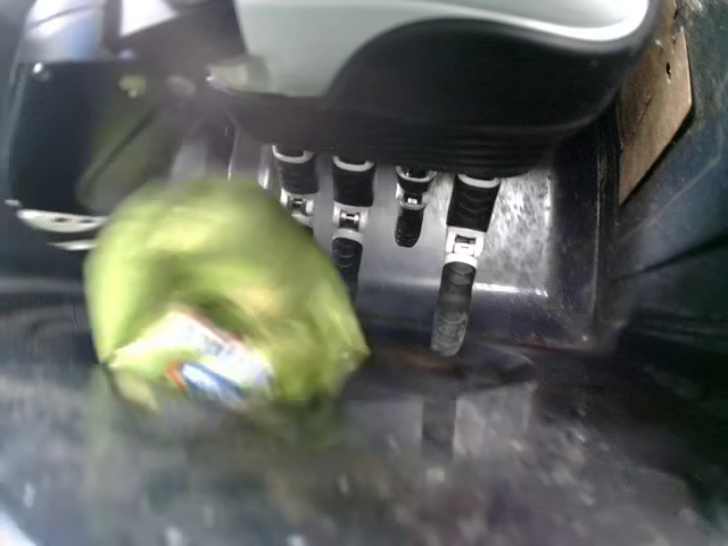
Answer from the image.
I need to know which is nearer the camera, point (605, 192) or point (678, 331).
Point (678, 331)
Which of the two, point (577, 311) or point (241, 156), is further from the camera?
Point (241, 156)
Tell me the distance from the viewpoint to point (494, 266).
~11.8 inches
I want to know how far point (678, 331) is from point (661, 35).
~3.9 inches
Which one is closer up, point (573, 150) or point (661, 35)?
Point (661, 35)
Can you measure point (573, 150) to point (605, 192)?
~2.1 inches
